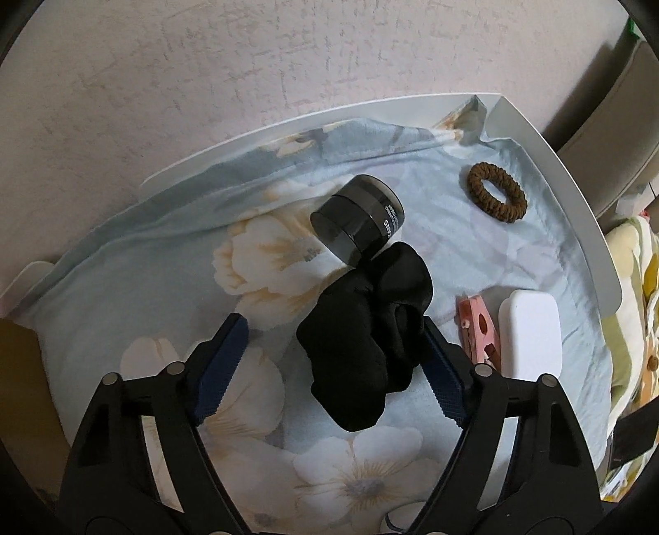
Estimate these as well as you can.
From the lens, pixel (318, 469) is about 104 mm away.
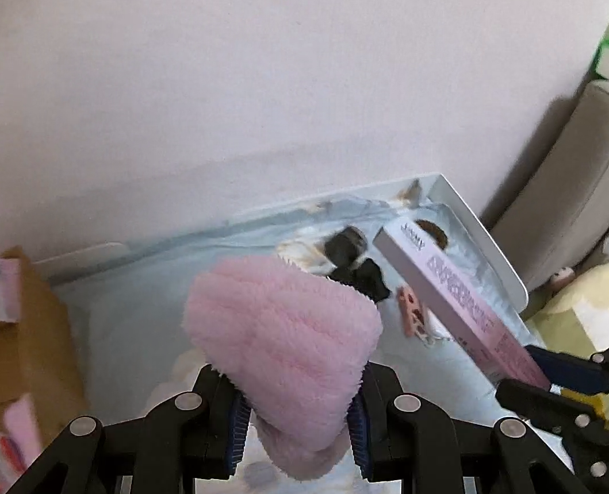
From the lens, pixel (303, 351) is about 81 mm away.
